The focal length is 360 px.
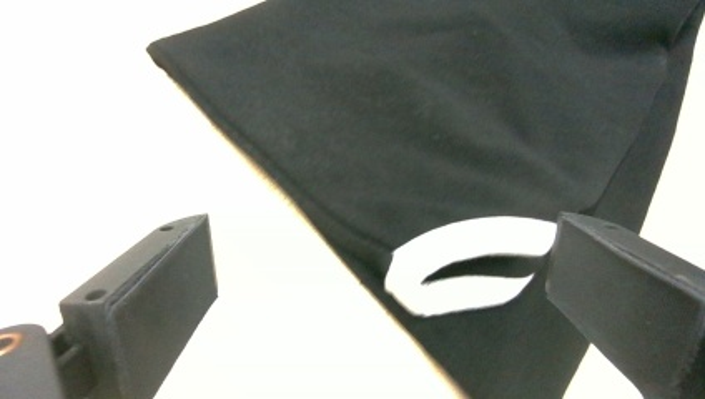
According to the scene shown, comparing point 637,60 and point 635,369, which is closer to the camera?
point 635,369

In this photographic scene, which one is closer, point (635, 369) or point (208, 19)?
point (635, 369)

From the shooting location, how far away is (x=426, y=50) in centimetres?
22.5

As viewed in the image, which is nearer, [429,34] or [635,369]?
[635,369]

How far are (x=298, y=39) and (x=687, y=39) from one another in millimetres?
276

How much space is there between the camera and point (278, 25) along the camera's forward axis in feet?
0.712

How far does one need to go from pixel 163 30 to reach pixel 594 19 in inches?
11.24

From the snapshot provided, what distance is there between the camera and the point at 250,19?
0.214 m

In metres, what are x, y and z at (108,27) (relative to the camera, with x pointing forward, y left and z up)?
(0.200, 0.135, 0.096)

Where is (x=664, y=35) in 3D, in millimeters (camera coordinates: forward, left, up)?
(255, -223, 116)

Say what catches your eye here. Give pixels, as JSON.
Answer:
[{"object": "cloth", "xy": [433, 125]}]

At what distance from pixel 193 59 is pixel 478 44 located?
172 mm

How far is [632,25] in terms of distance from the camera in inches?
9.98

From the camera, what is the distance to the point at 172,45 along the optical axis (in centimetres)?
19.8

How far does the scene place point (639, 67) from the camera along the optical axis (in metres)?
0.246

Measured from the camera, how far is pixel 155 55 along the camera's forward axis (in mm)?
196

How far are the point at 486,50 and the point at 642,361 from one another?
20.7 cm

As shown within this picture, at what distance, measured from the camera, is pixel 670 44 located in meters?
0.255
